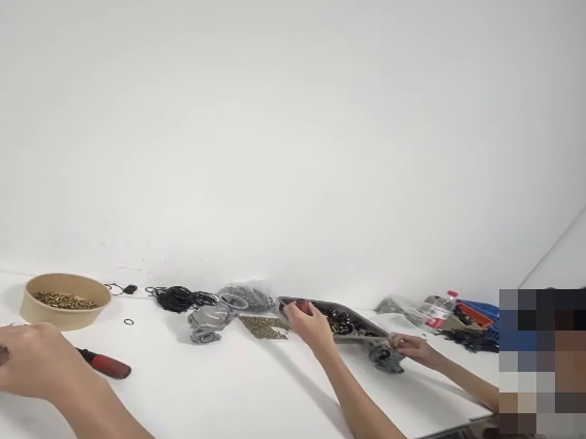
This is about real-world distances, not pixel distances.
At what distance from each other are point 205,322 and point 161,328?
0.10 metres

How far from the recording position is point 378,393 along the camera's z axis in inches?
30.94

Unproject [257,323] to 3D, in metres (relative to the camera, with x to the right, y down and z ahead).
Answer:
(-0.094, 0.340, 0.802)

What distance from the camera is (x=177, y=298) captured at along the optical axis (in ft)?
2.22

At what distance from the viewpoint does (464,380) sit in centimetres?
88.7

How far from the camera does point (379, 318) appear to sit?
3.814 feet

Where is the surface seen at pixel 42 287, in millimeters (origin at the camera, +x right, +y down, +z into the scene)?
(-469, 171, 511)

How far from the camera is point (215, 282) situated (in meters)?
0.89

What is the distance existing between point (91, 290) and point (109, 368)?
0.25 meters

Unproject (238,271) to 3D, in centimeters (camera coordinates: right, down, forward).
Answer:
(-16.7, 20.6, 94.7)

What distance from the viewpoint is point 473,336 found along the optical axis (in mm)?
1571

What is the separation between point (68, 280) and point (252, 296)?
1.512 feet

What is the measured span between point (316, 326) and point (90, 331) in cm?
42.1

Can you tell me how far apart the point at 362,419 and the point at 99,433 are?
16.42 inches

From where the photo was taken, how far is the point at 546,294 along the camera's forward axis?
71.6 centimetres

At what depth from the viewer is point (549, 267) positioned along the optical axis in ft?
6.99

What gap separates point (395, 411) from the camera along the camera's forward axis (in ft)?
2.45
